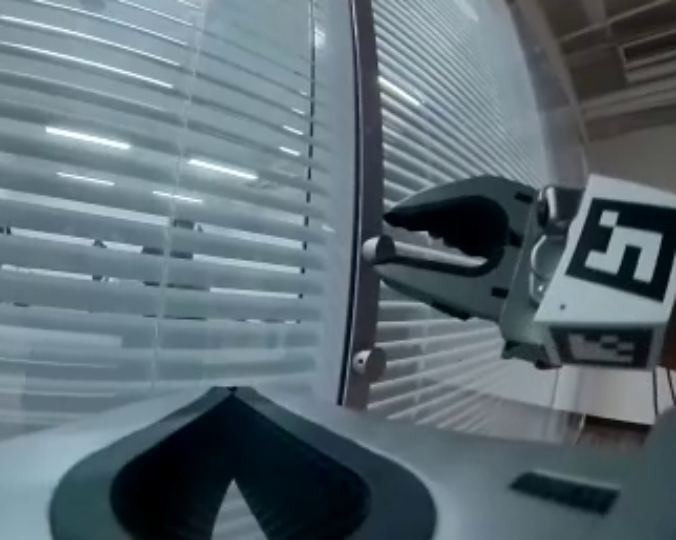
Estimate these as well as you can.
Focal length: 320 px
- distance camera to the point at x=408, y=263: 23.9 centimetres
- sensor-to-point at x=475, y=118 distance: 53.7 centimetres
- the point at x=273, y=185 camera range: 24.3 centimetres
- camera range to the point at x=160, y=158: 17.9 centimetres
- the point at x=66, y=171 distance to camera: 13.5 centimetres
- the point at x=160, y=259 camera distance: 18.1 centimetres
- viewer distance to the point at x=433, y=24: 47.1 centimetres
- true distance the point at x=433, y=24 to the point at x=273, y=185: 47.1 centimetres
